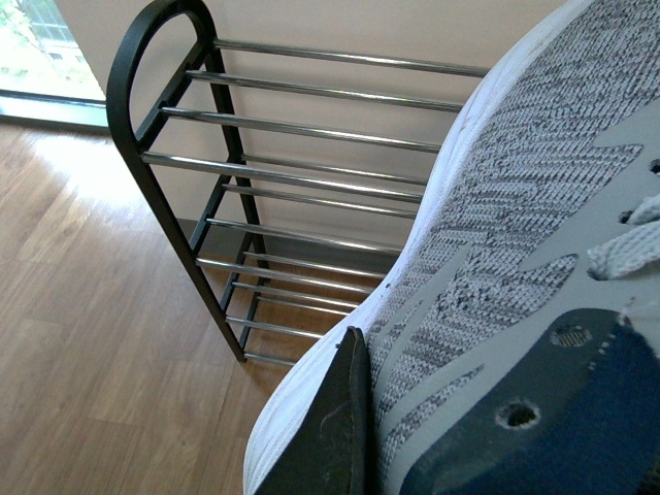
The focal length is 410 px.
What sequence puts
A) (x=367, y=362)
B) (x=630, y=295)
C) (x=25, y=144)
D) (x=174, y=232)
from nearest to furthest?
(x=630, y=295) → (x=367, y=362) → (x=174, y=232) → (x=25, y=144)

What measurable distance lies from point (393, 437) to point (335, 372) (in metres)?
0.02

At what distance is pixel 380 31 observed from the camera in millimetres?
392

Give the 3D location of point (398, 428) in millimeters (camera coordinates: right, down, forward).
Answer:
(12, 30, 70)

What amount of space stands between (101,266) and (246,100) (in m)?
0.55

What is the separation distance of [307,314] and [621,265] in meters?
0.71

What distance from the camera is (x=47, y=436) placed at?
0.65 metres

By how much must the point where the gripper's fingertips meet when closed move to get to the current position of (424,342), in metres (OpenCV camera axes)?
(0.010, -0.003, -0.020)

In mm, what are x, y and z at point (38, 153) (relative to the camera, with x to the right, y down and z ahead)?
(-735, -251, 1033)

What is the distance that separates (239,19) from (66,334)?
647 mm

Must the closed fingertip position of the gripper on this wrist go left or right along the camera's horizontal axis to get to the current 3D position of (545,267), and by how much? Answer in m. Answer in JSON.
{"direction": "right", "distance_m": 0.030}

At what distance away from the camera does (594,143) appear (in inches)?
3.47

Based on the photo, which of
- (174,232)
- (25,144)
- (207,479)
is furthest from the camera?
(25,144)

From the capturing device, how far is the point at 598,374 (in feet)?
0.17

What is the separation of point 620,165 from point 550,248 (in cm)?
2.3

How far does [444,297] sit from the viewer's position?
8.6 cm

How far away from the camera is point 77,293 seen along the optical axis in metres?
0.80

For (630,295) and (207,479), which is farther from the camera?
(207,479)

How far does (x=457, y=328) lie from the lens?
7.8 cm

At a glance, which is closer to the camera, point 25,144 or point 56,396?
point 56,396

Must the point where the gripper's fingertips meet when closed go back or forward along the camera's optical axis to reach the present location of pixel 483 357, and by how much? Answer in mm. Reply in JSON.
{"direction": "back", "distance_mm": 32}

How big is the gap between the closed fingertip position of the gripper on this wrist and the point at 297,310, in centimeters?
66.6

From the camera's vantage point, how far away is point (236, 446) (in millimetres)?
639

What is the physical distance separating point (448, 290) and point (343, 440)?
39 millimetres

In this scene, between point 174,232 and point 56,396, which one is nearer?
point 174,232

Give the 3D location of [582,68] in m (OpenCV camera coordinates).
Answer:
(0.066, -0.048, 0.105)

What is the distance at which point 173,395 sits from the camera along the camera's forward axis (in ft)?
2.24
